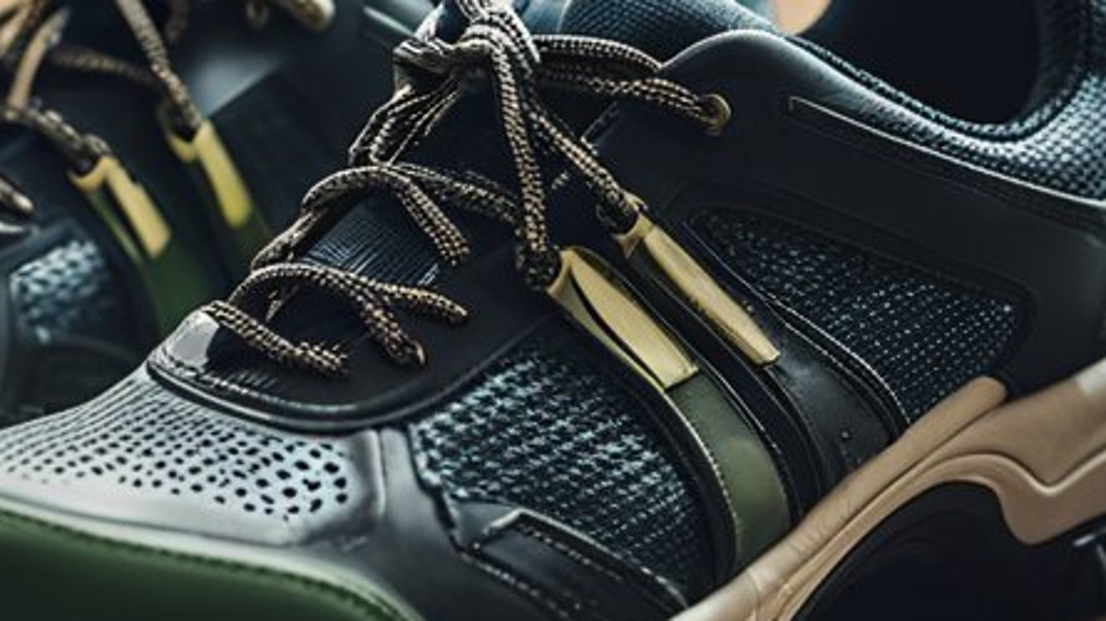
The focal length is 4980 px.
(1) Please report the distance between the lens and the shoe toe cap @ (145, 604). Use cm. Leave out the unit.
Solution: 74.3
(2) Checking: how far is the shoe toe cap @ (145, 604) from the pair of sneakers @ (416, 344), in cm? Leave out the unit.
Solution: 6.9
